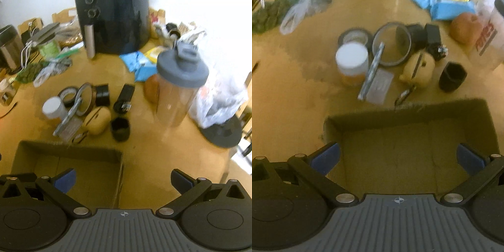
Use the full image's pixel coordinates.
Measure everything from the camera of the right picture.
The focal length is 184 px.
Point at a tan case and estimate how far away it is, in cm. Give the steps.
Pixel: (418, 71)
Opposite edges: (406, 62), (431, 77)
Size in the image = sqrt((431 - 406)**2 + (77 - 62)**2) = 29 px
Actual size ~ 5.2 cm
Distance = focal length * actual size / size in the image = 184 * 5.2 / 29 = 33.0 cm
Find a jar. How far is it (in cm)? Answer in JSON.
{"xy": [352, 63], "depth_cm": 27.5}
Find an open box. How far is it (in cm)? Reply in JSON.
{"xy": [412, 120], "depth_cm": 28.9}
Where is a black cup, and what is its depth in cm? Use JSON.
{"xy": [450, 77], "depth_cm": 33.3}
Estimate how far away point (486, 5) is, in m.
0.404
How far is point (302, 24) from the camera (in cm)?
37.9
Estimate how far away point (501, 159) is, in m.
0.085
